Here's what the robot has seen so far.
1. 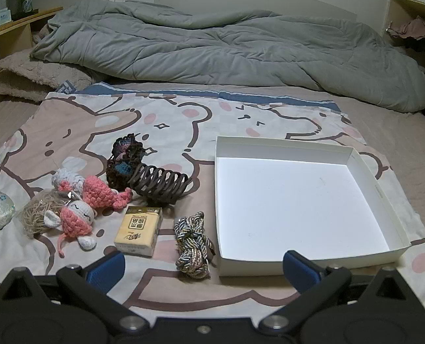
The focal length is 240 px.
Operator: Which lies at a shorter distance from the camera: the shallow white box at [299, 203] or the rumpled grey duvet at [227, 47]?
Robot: shallow white box
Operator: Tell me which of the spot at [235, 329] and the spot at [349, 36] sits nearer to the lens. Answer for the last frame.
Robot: spot at [235, 329]
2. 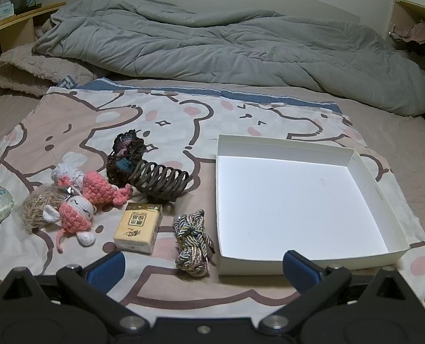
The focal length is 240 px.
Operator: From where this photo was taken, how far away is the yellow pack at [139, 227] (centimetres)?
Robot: 32.2
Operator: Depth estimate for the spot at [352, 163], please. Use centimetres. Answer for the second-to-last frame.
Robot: 49.0
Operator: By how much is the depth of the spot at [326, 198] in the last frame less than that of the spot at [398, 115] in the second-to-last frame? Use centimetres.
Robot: 40.2
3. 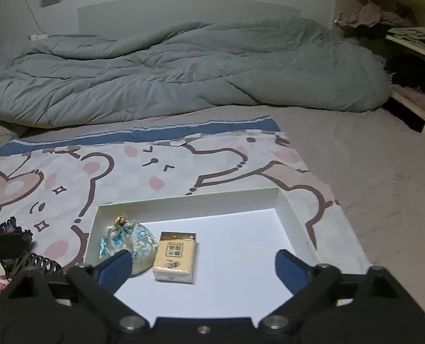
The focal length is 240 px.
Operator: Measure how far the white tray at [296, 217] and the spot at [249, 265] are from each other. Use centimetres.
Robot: 10.6
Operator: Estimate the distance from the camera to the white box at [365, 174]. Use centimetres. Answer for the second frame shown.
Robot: 44.6
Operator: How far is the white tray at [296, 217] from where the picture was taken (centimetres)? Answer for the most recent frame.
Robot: 36.6
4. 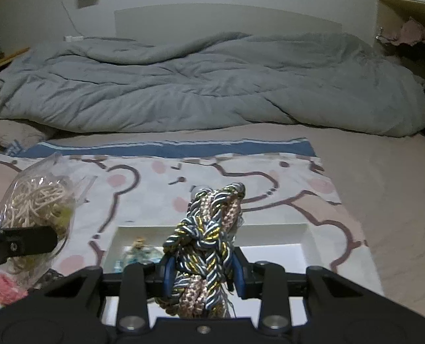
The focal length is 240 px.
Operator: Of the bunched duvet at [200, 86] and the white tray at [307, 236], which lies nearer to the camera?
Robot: white tray
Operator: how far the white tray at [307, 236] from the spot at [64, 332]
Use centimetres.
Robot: 38.7
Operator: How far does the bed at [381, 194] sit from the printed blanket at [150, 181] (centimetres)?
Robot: 57.2
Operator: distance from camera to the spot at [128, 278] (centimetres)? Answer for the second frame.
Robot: 28.6
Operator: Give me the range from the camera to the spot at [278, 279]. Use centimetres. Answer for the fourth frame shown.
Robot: 7.8
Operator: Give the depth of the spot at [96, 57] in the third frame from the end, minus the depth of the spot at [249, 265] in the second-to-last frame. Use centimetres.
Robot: 38.5
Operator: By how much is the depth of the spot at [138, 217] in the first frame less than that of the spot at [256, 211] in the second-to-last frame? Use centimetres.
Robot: 9.3
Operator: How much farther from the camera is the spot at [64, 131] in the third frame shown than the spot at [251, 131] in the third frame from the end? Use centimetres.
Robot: 10.6
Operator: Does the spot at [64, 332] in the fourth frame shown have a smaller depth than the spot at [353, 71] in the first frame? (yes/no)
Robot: Yes
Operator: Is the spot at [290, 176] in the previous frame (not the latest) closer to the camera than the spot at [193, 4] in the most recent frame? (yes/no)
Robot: Yes
